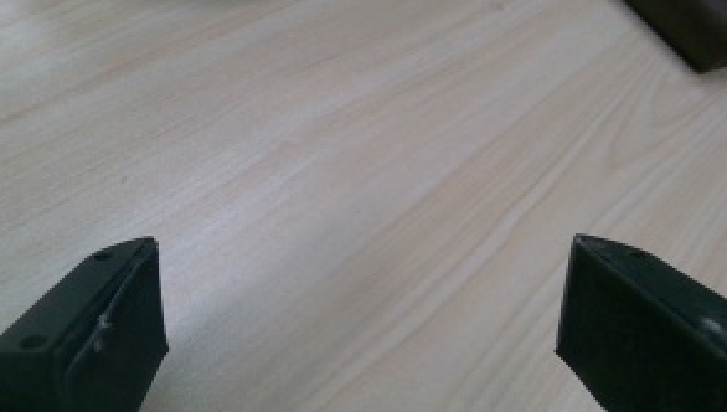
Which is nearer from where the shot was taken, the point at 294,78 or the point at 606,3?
the point at 294,78

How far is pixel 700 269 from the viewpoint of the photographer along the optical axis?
8.11 inches

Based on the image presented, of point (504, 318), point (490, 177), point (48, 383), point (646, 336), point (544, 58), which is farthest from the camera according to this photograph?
point (544, 58)

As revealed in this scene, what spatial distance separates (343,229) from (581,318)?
0.076 m

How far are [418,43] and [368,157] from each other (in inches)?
2.39

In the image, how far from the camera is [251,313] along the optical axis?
0.438 ft

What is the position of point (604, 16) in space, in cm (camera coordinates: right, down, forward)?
(11.1, -8.8, 26.7)

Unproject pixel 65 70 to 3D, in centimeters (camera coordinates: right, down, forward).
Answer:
(-8.4, -3.8, 14.6)

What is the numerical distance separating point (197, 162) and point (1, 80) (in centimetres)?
5.6

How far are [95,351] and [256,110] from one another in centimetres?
10.9

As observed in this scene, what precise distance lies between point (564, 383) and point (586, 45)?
0.156m

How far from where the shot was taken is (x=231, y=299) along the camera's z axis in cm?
13.3

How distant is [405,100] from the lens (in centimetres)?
19.1

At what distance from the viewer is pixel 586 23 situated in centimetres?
25.9

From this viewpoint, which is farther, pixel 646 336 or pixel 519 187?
pixel 519 187

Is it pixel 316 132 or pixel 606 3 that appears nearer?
pixel 316 132

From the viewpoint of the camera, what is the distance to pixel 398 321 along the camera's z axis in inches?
5.84

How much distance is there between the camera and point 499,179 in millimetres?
189

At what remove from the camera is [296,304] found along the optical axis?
13.9 centimetres

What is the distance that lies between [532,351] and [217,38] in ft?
0.448

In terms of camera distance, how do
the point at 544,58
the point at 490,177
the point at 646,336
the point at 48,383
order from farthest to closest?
the point at 544,58, the point at 490,177, the point at 646,336, the point at 48,383

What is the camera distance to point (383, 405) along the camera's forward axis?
0.135 m

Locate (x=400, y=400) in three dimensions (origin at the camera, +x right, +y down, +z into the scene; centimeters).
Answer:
(0.9, 5.0, 13.8)
